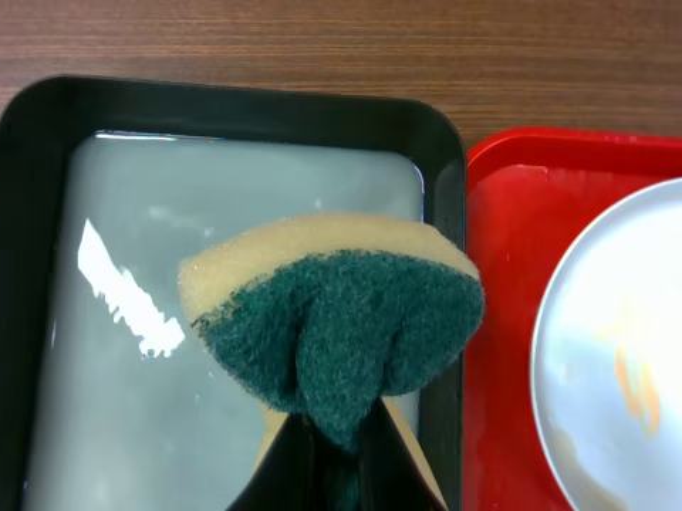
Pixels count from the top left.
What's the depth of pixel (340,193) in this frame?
Pixel (340,193) sits about 225 mm away.
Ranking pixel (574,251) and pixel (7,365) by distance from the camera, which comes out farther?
Farther: pixel (574,251)
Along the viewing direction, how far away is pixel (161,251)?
About 216 mm from the camera.
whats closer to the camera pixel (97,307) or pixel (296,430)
Pixel (296,430) sits closer.
